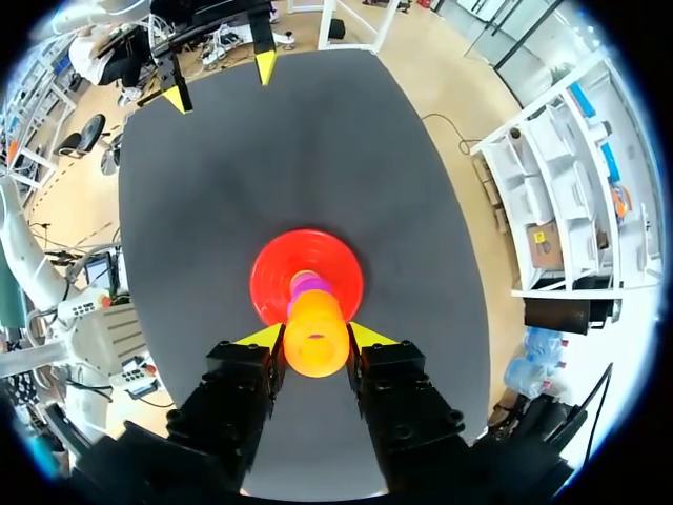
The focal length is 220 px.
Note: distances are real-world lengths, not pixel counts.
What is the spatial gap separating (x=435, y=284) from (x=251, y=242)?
32.9 cm

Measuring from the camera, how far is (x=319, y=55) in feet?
1.31

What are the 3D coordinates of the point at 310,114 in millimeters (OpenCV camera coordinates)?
(-25, -254, 376)

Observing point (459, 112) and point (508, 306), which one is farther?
point (459, 112)

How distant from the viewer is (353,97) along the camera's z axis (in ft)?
1.29

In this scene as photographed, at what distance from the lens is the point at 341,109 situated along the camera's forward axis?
0.39 m

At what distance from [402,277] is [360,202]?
14.6 centimetres

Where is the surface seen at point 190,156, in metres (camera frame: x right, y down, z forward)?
(-0.251, -0.169, 0.342)

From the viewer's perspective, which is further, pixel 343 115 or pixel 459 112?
pixel 459 112

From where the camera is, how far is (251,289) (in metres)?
0.31

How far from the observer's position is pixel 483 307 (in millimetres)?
374

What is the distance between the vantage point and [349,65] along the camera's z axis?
0.40 meters

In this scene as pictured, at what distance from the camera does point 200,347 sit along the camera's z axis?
31.1 centimetres

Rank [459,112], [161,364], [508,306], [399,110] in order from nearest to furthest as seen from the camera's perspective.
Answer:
[161,364] < [399,110] < [508,306] < [459,112]

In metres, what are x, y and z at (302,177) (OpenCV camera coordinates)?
(-0.036, -0.115, 0.361)

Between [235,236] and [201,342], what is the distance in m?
0.19

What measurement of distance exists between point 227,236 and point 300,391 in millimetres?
290

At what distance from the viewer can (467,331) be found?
0.36 m

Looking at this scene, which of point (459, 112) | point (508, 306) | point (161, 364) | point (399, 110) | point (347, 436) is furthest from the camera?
point (459, 112)

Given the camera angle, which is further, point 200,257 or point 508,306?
point 508,306

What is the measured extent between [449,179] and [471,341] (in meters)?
0.35

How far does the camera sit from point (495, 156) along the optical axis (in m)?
1.10

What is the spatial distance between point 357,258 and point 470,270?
246 millimetres
